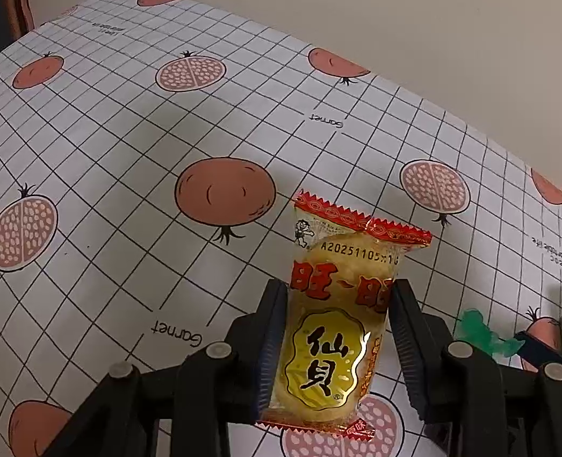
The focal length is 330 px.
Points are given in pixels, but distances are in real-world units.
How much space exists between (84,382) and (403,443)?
19.2cm

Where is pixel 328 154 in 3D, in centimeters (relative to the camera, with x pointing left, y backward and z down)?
(-3.8, -26.3, -6.0)

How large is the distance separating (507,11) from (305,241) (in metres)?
0.341

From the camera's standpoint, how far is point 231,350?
0.081 m

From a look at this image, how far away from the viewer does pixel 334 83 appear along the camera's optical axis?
0.313m

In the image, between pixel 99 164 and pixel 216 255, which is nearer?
pixel 216 255

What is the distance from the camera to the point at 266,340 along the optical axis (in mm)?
89

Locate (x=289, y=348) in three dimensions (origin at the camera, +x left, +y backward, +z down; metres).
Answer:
(-0.002, -0.115, 0.043)

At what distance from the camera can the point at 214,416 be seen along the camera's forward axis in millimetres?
61

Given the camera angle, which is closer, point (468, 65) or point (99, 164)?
point (99, 164)

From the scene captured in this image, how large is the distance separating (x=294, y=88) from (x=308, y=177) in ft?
0.360

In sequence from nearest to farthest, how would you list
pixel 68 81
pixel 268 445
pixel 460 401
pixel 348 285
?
pixel 460 401 → pixel 348 285 → pixel 268 445 → pixel 68 81

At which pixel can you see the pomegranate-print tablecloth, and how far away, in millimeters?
[121, 157], 234 millimeters

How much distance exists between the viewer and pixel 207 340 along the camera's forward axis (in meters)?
0.182

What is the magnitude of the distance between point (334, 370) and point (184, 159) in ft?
0.621

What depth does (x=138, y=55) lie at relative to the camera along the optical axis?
30.0cm

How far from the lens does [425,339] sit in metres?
0.081

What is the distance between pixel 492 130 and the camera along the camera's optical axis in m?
0.314
